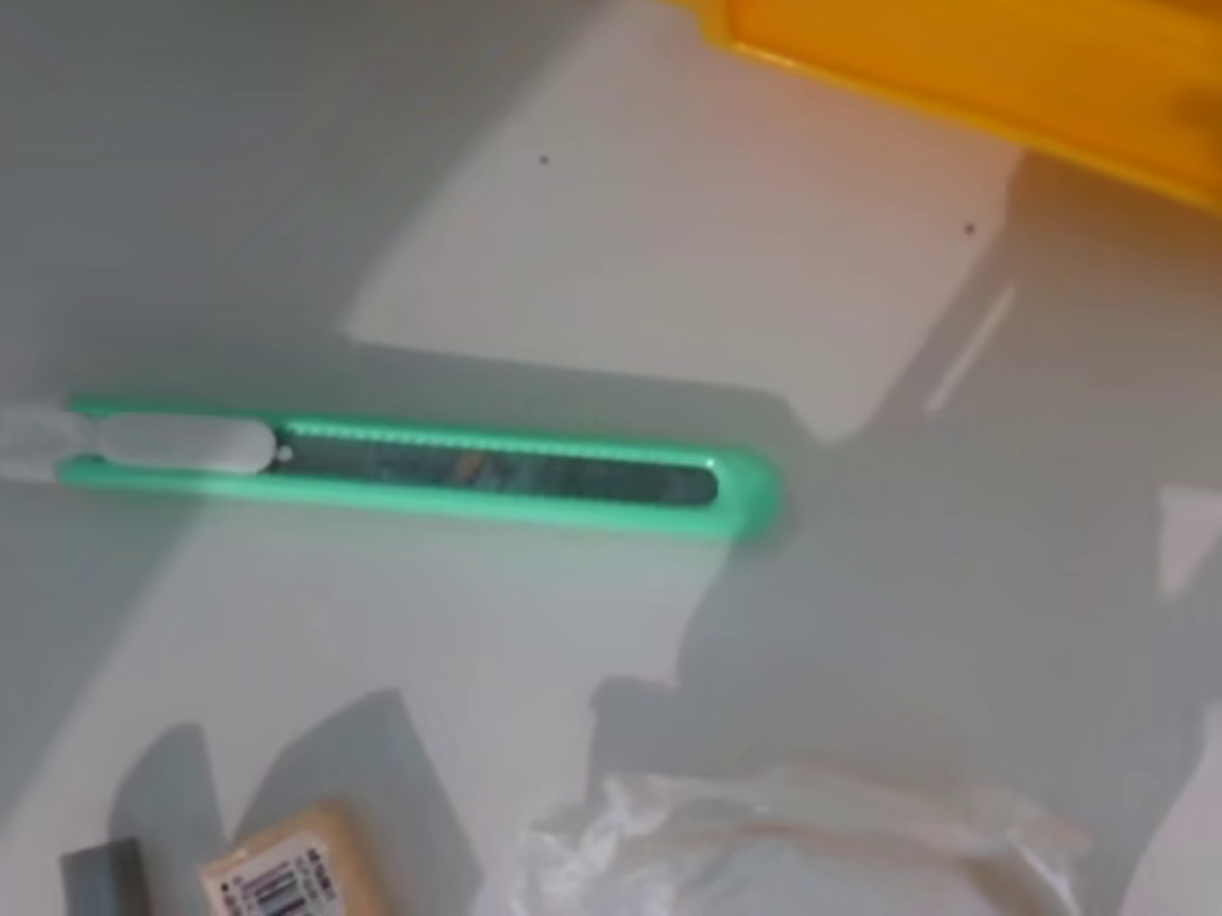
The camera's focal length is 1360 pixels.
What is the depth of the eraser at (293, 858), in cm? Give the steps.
Real span ≈ 2.4 cm
Opposite edges: (217, 858), (374, 858)
Span in the image = 374 − 217 = 157 px
Depth = focal length × real span / span in the image = 1360 × 2.4 / 157 = 20.8 cm
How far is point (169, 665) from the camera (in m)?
0.224
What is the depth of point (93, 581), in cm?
22.9
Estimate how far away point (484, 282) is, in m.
0.234
